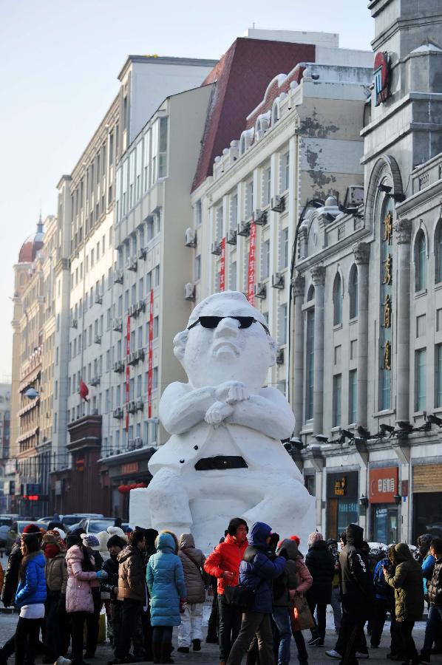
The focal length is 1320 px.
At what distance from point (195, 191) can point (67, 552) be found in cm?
5054

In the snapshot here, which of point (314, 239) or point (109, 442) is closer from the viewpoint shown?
point (314, 239)

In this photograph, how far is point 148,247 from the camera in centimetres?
6769

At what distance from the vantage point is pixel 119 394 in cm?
7331

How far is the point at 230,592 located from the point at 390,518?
26619mm

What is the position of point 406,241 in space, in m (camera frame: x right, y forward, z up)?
(5.28, 37.62, 2.58)

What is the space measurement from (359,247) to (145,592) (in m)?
28.0

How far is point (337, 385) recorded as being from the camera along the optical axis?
4450cm

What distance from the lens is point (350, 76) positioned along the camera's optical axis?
5047 centimetres

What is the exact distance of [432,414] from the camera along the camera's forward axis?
35375mm

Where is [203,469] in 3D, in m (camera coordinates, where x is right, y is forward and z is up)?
(-0.25, 18.84, -1.96)

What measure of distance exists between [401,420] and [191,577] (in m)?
22.3

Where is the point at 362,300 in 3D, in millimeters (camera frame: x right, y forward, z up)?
(4431, 41281, 1006)

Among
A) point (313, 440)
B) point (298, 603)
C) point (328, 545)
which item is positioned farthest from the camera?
point (313, 440)

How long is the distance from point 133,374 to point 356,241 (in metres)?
29.5

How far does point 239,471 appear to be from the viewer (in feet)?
61.3

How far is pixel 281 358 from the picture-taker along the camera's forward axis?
4941 centimetres

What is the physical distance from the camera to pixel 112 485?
73.1 m

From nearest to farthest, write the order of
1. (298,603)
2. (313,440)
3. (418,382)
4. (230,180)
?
1. (298,603)
2. (418,382)
3. (313,440)
4. (230,180)

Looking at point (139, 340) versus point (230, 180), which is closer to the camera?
point (230, 180)

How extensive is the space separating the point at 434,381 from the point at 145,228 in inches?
1408

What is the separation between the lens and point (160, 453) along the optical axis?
19.4 meters
